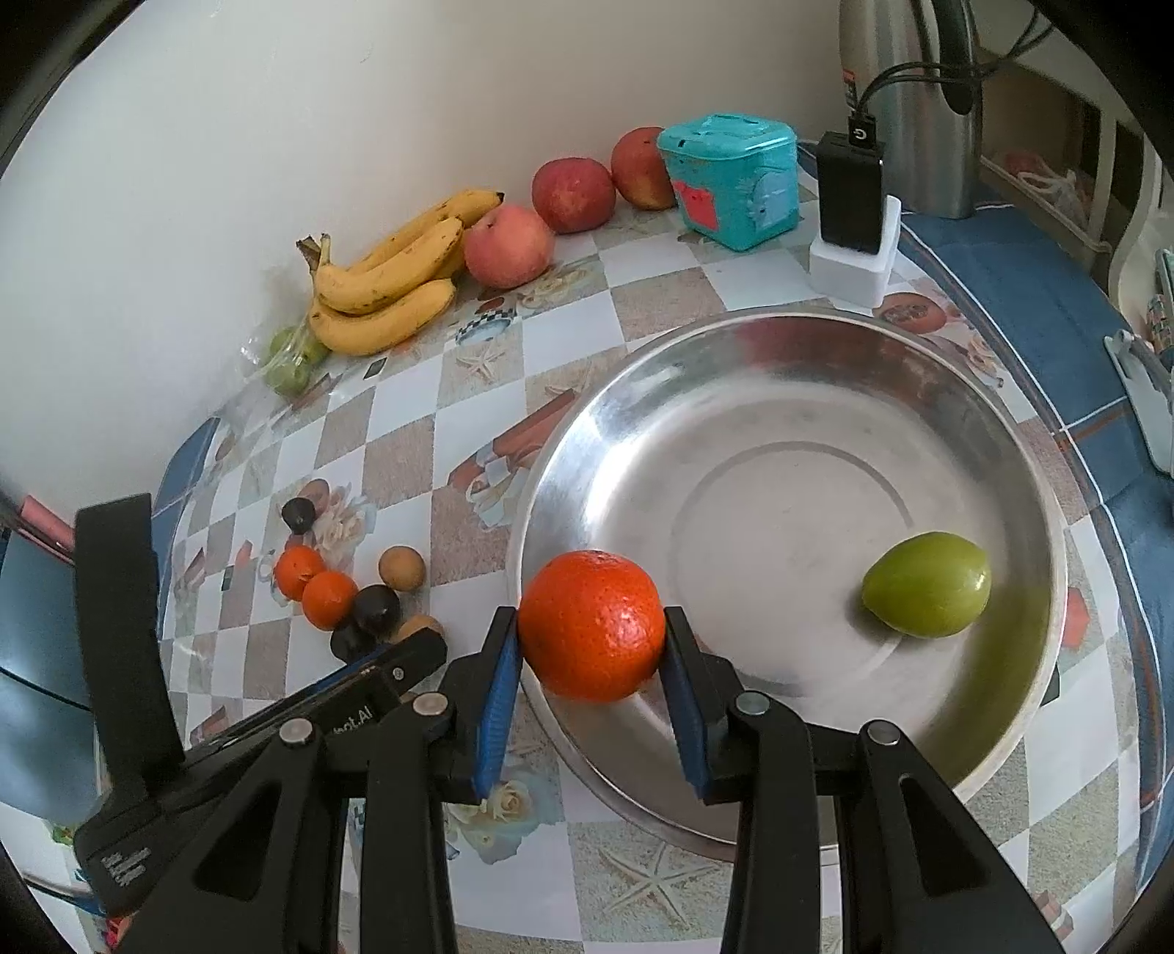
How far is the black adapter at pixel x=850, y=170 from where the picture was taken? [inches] 6.1
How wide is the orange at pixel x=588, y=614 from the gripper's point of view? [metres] 0.036
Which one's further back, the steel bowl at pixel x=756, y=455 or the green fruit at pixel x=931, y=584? steel bowl
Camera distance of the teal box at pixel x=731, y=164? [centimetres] 20.7
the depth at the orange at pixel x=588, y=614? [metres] 0.099
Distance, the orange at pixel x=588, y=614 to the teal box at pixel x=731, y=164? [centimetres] 27.2
